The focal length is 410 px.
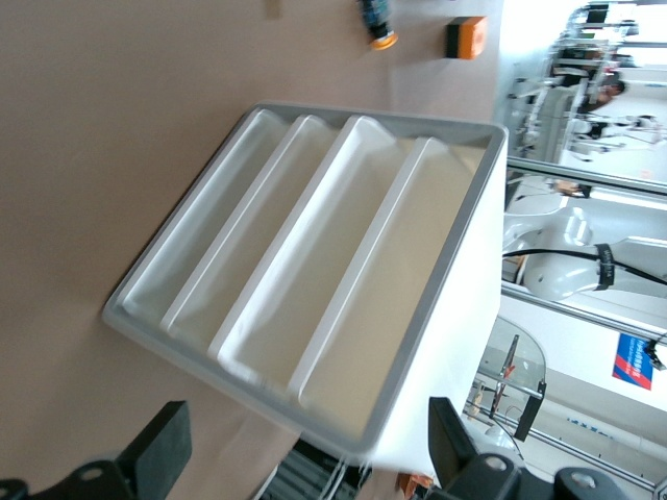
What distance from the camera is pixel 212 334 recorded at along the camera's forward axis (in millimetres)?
358

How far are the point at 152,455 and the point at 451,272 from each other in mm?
221

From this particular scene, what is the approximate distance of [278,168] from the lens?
0.407 meters

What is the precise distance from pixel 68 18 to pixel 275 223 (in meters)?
0.230

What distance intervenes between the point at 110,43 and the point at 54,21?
40 millimetres

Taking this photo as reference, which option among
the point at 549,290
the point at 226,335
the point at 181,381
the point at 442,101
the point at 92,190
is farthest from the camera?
the point at 442,101

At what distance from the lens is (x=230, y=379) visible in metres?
0.299

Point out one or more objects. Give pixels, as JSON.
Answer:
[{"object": "drawer", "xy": [401, 280]}]

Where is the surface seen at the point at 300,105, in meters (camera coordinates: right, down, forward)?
(-0.039, -0.161, 0.435)

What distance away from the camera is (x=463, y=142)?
356 mm

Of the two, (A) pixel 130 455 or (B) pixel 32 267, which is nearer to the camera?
(A) pixel 130 455

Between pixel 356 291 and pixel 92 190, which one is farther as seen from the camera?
pixel 92 190

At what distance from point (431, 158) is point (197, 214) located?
245 mm

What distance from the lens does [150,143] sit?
1.239ft

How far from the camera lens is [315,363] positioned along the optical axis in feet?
0.945

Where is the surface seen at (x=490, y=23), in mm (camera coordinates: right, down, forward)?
(422, -635, 1099)

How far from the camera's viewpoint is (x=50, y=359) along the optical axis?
35.4cm

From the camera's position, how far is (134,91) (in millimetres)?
351
